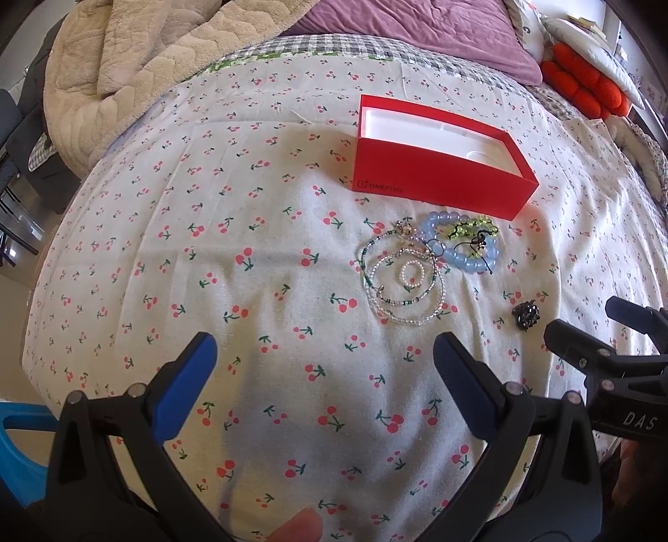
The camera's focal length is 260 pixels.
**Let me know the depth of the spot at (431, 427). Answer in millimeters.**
About 127 millimeters.

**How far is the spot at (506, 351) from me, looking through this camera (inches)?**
About 5.9 inches.

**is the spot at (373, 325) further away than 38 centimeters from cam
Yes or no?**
No.

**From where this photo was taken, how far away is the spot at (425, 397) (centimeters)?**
About 13.8 centimeters.

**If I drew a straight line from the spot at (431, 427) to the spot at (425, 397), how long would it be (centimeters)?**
About 2.1 centimeters.

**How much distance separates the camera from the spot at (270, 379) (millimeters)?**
About 143 millimeters.

